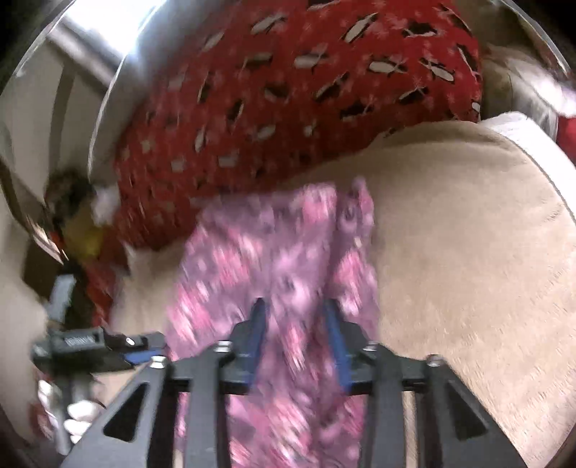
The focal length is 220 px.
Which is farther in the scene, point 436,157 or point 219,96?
point 219,96

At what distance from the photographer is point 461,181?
0.14m

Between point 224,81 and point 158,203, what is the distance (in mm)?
338

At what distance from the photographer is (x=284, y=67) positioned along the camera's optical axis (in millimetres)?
217

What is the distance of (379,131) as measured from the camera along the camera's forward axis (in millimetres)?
270

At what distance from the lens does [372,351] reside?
7.1cm

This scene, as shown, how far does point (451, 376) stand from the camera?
0.05 meters

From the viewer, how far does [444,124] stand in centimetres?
17.7

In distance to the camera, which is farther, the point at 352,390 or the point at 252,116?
the point at 252,116

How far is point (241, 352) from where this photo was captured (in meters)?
0.07

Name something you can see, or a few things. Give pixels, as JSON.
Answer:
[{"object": "garment", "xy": [274, 259]}]

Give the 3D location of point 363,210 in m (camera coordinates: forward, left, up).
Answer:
(0.177, -0.060, 0.028)

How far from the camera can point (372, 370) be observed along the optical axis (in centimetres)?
6.4

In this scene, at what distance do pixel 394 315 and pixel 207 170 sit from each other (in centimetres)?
37.1

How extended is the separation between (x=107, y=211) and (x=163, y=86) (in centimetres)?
56.5

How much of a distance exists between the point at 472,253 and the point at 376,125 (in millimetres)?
230

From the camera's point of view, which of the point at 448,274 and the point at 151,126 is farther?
the point at 151,126

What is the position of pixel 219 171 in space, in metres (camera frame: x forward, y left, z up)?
(0.370, 0.129, 0.130)
